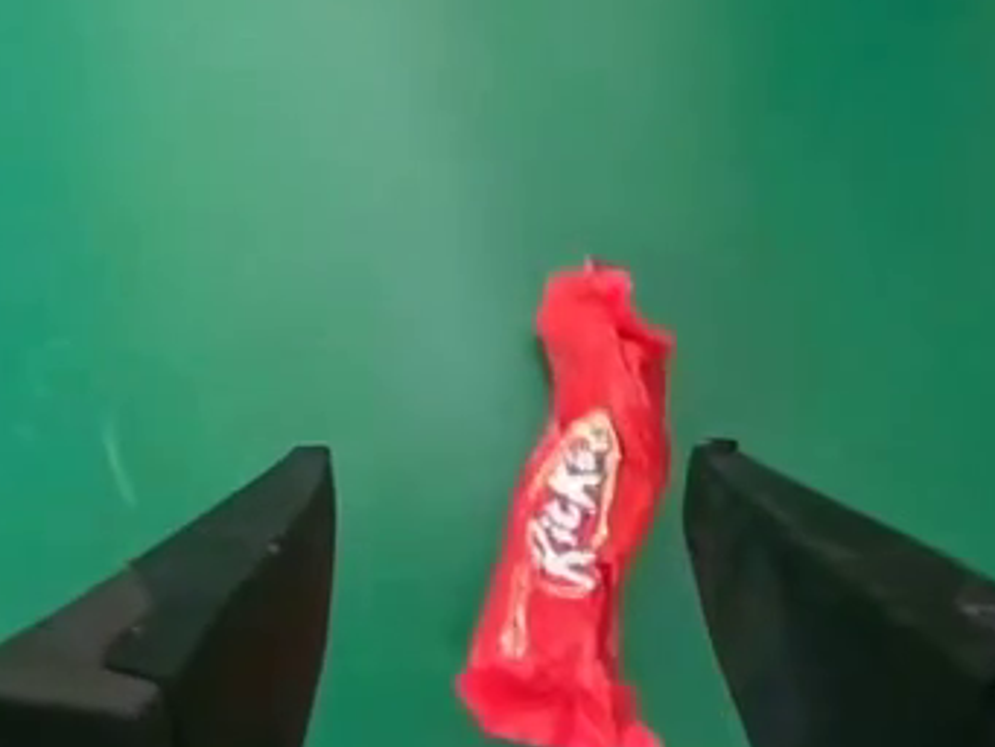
remaining end effector advance to the red candy bar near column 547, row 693 = 40mm
the red candy bar vertical offset from gripper line, gripper frame = down: 65mm
the red candy bar lateral offset from the gripper axis = right: 11mm
